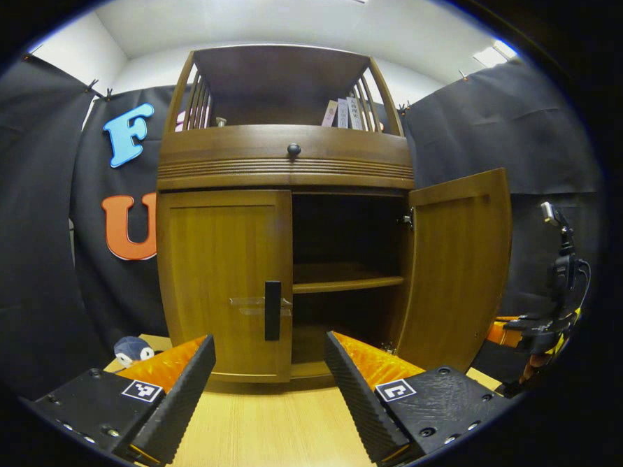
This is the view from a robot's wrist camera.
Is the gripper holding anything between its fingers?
No, the fingers are apart and empty.
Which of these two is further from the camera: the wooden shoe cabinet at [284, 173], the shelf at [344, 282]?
shelf
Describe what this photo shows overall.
A wooden cabinet stands on a light wood surface, with its right door open to show empty-looking shelves and its left door closed. Black cloth hangs around it, with a blue letter F and an orange letter U on the left, and a few book-like items sit in the open top section. Two black and orange gripper fingers reach in from the bottom of the view, and a penguin plush sits at the lower left.
